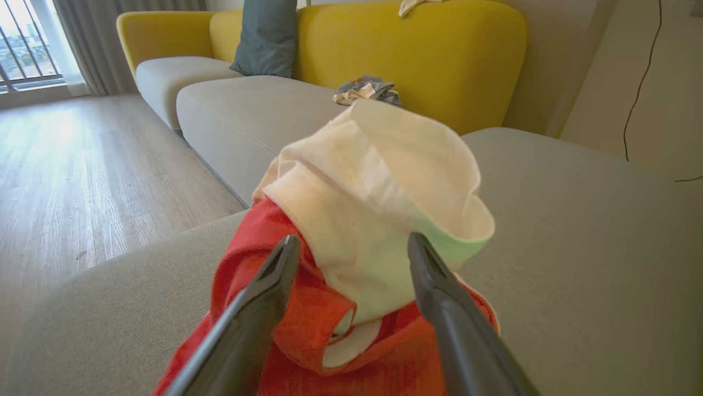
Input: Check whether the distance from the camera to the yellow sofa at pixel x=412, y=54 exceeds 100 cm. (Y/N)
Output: N
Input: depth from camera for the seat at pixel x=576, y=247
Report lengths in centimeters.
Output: 33 cm
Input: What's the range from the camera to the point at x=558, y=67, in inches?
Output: 30 in
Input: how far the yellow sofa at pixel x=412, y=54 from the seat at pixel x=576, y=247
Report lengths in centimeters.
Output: 71 cm
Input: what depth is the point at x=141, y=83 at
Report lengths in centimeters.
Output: 177 cm
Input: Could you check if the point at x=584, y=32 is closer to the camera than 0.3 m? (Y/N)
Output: N
